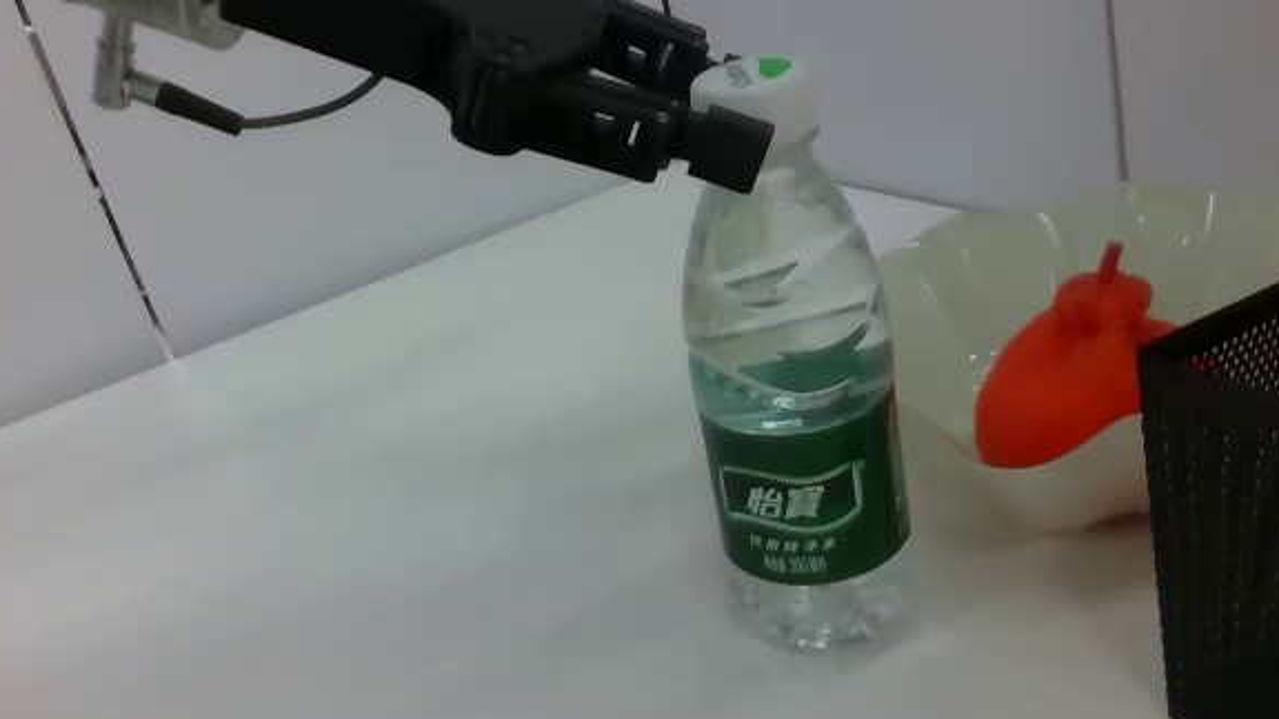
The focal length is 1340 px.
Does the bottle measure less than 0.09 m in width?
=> Yes
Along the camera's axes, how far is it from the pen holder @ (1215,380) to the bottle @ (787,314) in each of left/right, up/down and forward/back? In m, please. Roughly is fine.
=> 0.08 m left / 0.02 m up / 0.08 m forward
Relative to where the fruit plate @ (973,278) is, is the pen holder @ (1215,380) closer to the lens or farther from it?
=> Closer
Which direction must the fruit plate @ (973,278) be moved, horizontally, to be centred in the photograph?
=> Left
